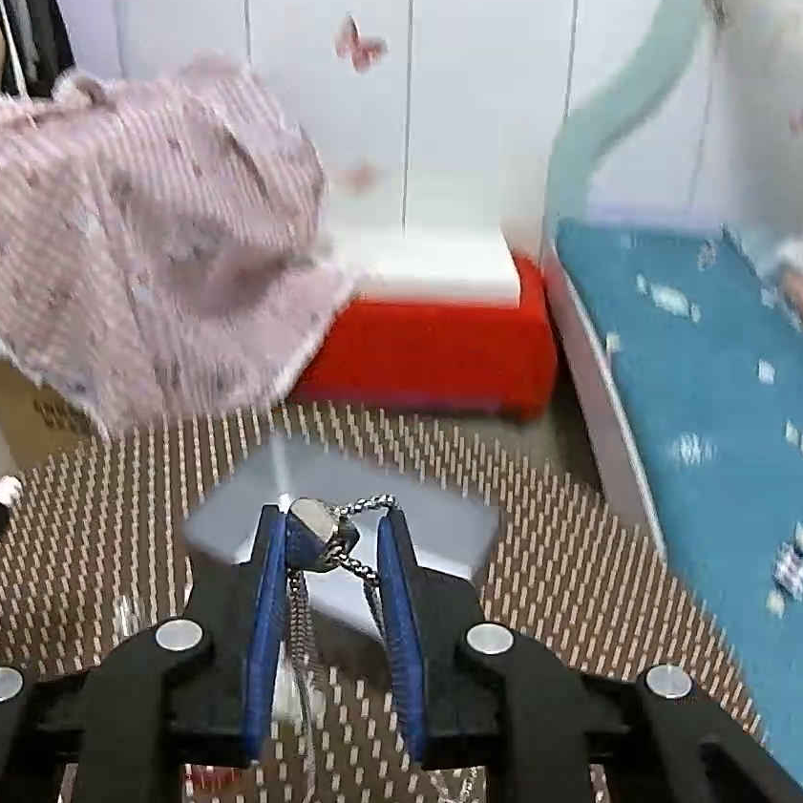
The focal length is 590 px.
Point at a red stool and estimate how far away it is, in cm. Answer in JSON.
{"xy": [390, 354], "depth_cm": 135.2}
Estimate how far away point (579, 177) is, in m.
1.353
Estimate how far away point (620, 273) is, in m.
1.215
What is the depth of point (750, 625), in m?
0.533
